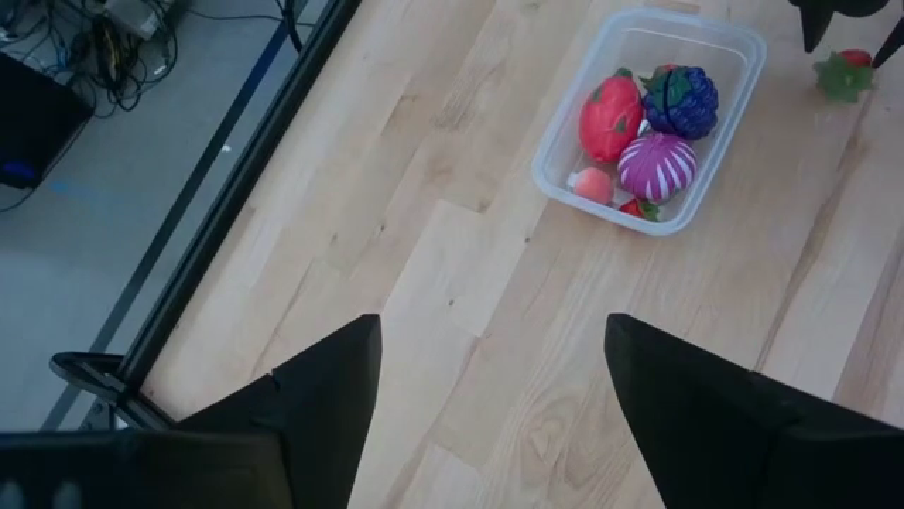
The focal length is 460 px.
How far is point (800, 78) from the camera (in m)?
0.359
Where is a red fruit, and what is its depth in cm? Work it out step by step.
Position in the image: (610, 112)
Edges: (585, 150), (636, 88)
Span in the image = √((636 − 585)² + (150 − 88)²) = 80 px
Real span ≈ 6.0 cm
Depth = focal length × real span ÷ span in the image = 460 × 6.0 ÷ 80 = 34.5 cm
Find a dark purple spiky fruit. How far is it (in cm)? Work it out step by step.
Position in the image: (682, 94)
Edges: (643, 102), (718, 102)
Span in the image = 718 − 643 = 75 px
Real span ≈ 5.2 cm
Depth = focal length × real span ÷ span in the image = 460 × 5.2 ÷ 75 = 31.9 cm
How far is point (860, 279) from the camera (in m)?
0.314
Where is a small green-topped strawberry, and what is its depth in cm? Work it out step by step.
Position in the image: (845, 71)
Edges: (843, 51), (843, 101)
Span in the image = 101 − 51 = 50 px
Real span ≈ 3.6 cm
Depth = focal length × real span ÷ span in the image = 460 × 3.6 ÷ 50 = 33.1 cm
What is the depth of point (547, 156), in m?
0.352
